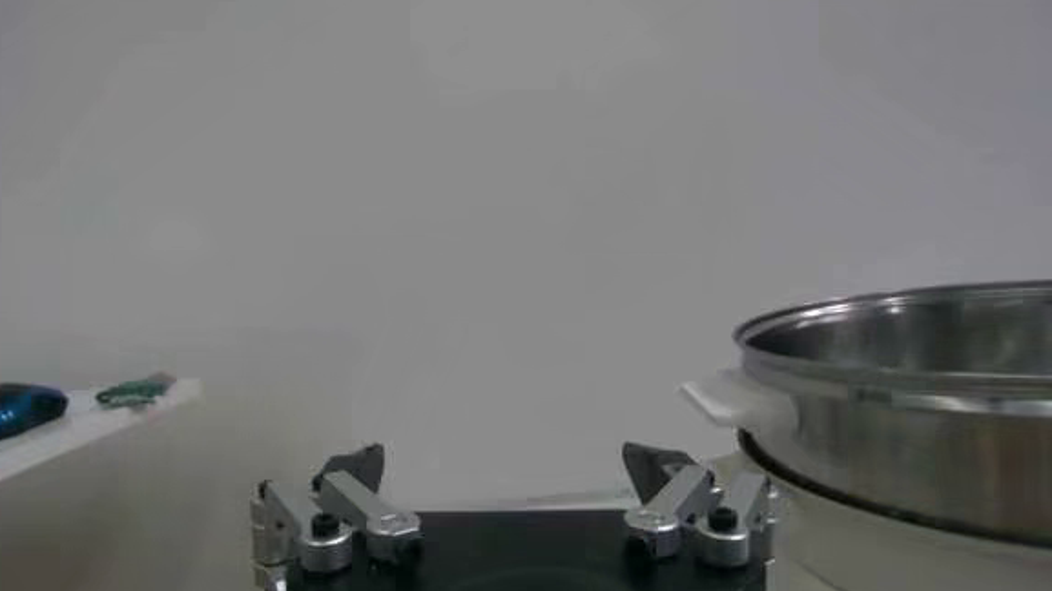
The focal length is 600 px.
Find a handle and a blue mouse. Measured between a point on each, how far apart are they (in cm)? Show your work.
Handle: pixel (742, 405), depth ≈ 34.1 cm
Blue mouse: pixel (0, 409), depth ≈ 47.3 cm
Gap in the image plane ≈ 53.2 cm
Depth gap = 47.3 - 34.1 = 13.2 cm
Distance = sqrt(gap in the image plane^2 + depth gap^2) = sqrt(53.2^2 + 13.2^2) = 54.8 cm
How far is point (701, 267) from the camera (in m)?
0.657
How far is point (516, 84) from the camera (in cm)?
63.1
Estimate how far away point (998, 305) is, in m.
0.450
